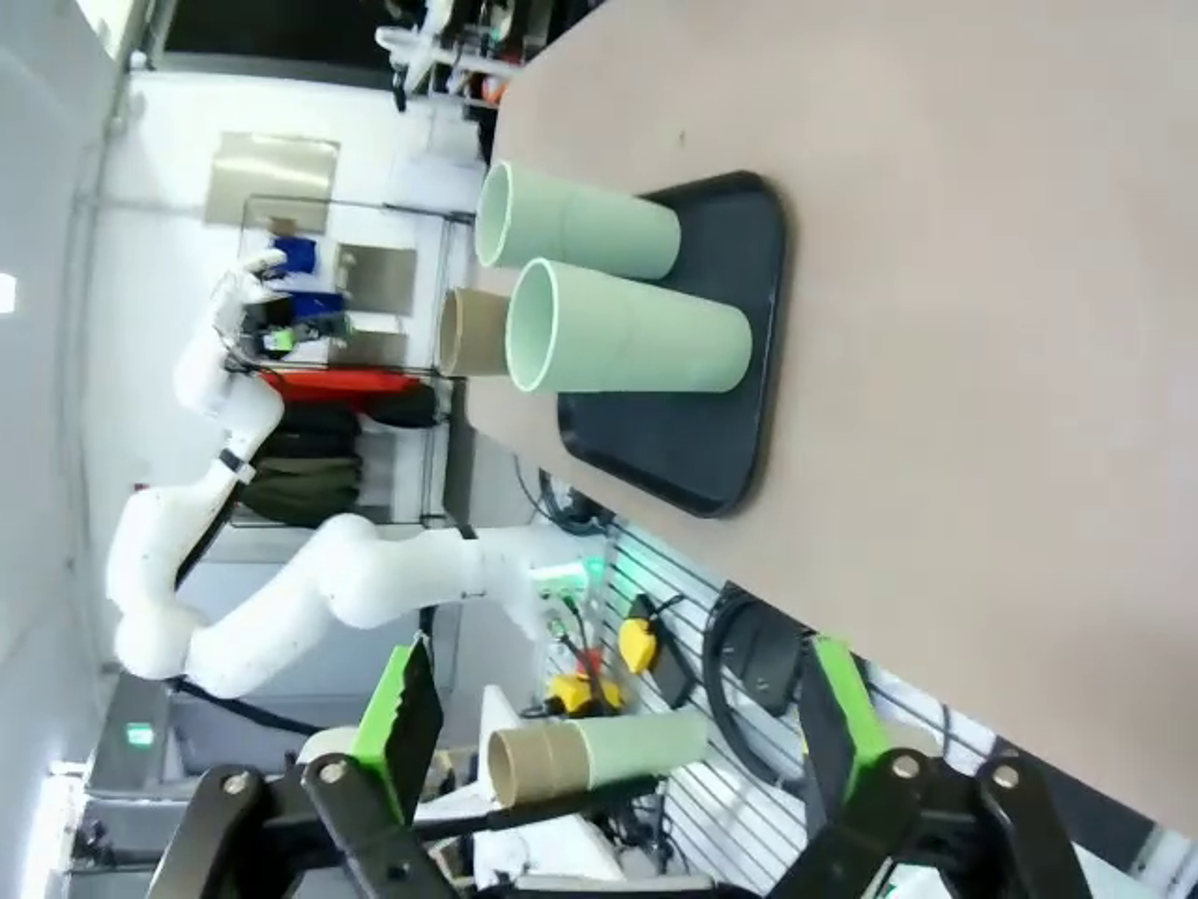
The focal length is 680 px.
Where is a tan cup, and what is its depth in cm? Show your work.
Location: (472, 326)
Edge pixels: (471, 376), (474, 291)
Span in the image = sqrt((474 - 471)**2 + (376 - 291)**2) = 85 px
Actual span ~ 7.9 cm
Distance = focal length * actual span / span in the image = 680 * 7.9 / 85 = 63.2 cm
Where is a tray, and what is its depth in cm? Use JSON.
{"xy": [687, 448], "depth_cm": 55.1}
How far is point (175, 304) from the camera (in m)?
3.496
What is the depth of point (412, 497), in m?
4.451
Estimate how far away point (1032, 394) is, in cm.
28.3
